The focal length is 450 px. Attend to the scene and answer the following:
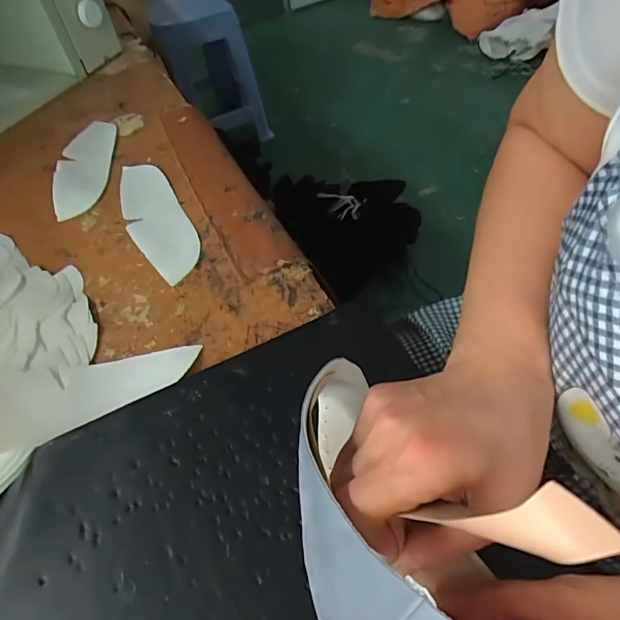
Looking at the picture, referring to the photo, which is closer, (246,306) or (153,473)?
(153,473)

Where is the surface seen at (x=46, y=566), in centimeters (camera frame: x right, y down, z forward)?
(-14.4, 14.1, 24.7)

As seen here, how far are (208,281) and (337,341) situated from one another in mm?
141

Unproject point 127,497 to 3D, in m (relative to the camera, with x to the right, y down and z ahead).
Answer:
(-0.109, 0.111, 0.268)

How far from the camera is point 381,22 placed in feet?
7.915

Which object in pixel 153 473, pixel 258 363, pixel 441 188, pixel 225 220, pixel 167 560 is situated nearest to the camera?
pixel 167 560

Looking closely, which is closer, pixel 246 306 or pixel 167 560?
pixel 167 560

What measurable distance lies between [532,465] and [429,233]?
118.9 cm

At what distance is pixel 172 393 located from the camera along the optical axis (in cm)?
31.2

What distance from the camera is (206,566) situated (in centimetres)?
24.2

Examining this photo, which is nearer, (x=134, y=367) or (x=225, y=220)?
(x=134, y=367)

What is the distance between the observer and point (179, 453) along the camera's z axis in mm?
284

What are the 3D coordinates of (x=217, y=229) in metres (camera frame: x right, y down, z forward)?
(-0.090, -0.079, 0.441)

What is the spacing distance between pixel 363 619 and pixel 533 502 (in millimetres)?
77

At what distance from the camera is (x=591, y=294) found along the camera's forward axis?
0.188m

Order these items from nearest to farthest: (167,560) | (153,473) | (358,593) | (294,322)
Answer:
1. (358,593)
2. (167,560)
3. (153,473)
4. (294,322)

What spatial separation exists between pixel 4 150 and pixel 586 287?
659 millimetres

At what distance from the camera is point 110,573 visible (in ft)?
0.800

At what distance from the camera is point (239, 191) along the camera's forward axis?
0.470 m

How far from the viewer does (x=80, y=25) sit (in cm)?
65.7

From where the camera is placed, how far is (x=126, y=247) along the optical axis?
0.440m

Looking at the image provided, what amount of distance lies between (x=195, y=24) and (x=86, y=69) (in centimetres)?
90.7

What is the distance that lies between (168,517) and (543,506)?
19.8cm
